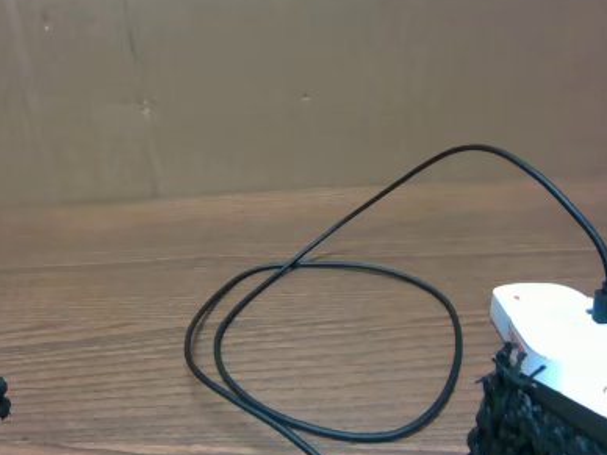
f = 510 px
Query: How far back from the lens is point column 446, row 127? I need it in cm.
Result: It's about 61.1 cm away.
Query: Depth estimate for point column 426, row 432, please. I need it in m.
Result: Its depth is about 0.318 m.
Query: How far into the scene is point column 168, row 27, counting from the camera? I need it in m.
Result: About 0.552 m from the camera.
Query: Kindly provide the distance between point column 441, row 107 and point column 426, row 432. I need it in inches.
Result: roughly 15.5 in
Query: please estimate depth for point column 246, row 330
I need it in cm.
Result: About 40.6 cm from the camera.
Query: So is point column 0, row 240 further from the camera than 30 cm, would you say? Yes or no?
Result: Yes
